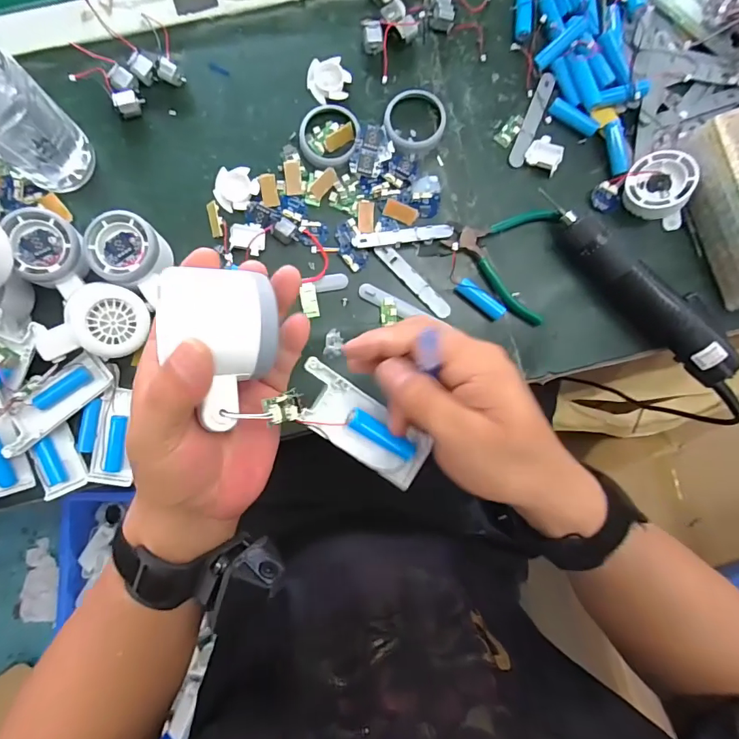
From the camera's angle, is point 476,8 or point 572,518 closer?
point 572,518

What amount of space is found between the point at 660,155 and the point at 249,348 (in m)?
0.424

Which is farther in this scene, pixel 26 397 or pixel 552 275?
pixel 552 275

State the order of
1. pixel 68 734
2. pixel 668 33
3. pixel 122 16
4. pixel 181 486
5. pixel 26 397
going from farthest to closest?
pixel 668 33, pixel 122 16, pixel 26 397, pixel 68 734, pixel 181 486

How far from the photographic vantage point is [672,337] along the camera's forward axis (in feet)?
1.361

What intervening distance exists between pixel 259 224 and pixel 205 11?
213 mm

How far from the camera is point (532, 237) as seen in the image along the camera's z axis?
1.443ft

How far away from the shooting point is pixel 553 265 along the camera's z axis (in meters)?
0.435

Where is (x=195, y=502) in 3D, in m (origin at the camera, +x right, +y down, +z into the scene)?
(-0.095, 0.072, 0.229)

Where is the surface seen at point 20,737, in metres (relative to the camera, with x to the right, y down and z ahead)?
(-0.215, 0.226, 0.252)

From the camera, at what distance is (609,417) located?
767mm

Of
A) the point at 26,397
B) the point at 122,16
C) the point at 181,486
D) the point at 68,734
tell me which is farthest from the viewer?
the point at 122,16

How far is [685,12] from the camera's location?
450 mm

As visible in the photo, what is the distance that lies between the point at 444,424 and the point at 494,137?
333mm

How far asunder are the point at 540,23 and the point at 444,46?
0.305ft

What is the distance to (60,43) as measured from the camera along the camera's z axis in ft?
1.286

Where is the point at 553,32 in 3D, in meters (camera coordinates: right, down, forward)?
(0.172, -0.320, 0.432)

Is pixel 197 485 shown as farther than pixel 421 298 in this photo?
No

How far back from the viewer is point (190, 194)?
0.406m

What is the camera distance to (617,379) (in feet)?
2.700

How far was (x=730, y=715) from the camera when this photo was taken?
0.913 ft

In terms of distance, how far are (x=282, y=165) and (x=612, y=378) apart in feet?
2.304

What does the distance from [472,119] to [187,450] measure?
40.7 cm
